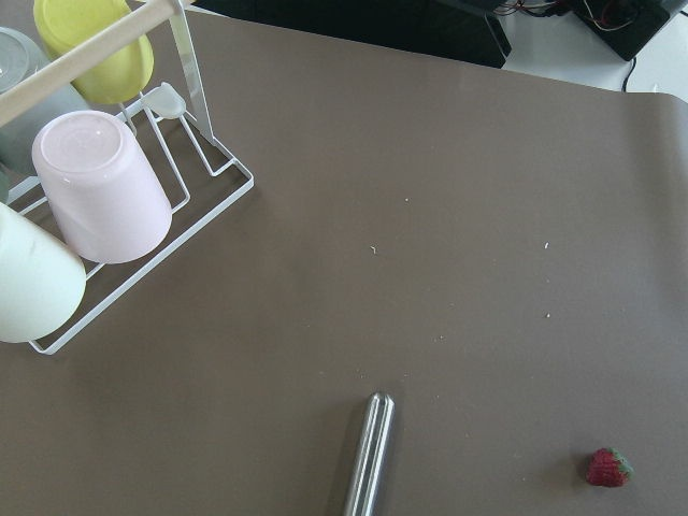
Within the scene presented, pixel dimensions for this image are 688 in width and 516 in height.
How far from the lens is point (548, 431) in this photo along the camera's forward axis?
44.4cm

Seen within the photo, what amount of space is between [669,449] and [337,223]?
1.212 feet

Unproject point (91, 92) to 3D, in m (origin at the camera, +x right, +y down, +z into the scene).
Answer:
(-0.188, -0.125, 0.371)

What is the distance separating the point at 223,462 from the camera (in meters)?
0.398

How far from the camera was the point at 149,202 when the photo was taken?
1.077 ft

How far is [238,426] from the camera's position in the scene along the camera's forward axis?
40.8cm

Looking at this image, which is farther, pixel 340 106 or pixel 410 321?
pixel 340 106

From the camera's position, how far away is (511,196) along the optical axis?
510mm

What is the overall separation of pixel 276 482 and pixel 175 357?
0.131 meters

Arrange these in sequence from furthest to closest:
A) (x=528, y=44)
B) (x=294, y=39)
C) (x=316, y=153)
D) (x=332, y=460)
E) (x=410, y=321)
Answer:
1. (x=528, y=44)
2. (x=294, y=39)
3. (x=316, y=153)
4. (x=410, y=321)
5. (x=332, y=460)

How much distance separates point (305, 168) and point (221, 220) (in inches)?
3.78

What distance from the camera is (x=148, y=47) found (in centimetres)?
38.7

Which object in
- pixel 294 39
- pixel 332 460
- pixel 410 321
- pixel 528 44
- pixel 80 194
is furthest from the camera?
pixel 528 44

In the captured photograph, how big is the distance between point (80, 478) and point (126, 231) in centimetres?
20.3

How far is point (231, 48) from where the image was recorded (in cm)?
51.4

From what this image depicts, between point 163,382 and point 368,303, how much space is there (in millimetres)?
186

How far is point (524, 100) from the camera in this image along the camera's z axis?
548mm

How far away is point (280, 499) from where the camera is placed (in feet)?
1.300

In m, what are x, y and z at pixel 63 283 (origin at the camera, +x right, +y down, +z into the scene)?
(-0.178, 0.014, 0.317)

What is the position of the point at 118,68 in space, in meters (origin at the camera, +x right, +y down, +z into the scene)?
(-0.163, -0.139, 0.360)

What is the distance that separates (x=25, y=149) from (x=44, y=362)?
0.567ft

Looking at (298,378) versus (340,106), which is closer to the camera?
(298,378)
